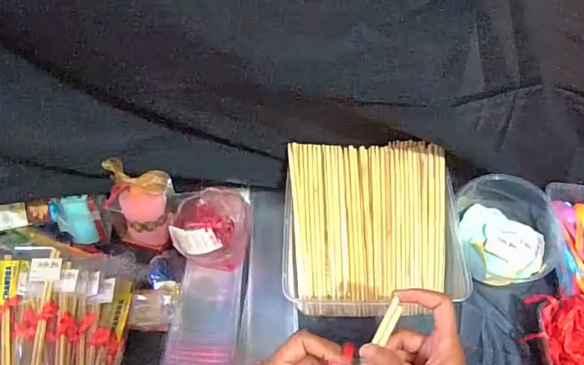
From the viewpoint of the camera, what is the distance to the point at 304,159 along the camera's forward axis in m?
0.539

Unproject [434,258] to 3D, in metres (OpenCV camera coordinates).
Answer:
(0.161, 0.084, 0.500)

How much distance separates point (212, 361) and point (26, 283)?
9.27 inches

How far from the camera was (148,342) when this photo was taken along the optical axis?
17.91 inches

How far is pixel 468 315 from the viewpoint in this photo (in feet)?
1.570

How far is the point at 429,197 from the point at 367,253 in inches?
3.91

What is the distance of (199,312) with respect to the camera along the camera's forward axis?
485mm

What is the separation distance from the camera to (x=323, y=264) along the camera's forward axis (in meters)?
0.501

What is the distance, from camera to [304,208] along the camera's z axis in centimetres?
52.1

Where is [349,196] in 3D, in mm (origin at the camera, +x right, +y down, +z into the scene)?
(66, 16, 529)

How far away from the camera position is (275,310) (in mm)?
505

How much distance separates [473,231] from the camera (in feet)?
1.703

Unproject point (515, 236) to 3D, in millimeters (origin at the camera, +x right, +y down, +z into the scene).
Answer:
(272, 62, 513)

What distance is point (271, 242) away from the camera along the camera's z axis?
21.79 inches
